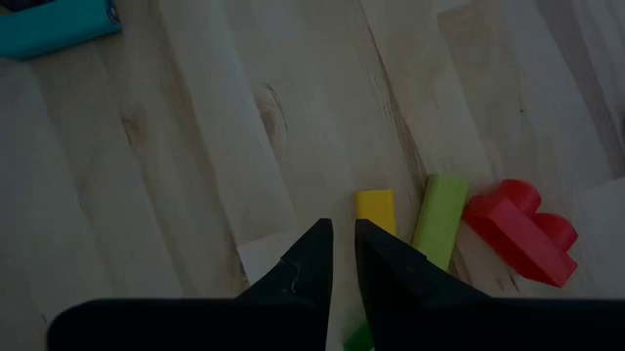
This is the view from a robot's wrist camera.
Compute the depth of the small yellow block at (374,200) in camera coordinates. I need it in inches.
It's about 8.0 inches away.
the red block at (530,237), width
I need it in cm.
That'd be about 3.8 centimeters.
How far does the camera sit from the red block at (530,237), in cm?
About 18.7 centimeters from the camera.
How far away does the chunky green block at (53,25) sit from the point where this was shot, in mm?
203 millimeters.
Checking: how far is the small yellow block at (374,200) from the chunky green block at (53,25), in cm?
Looks like 23.6 centimeters.
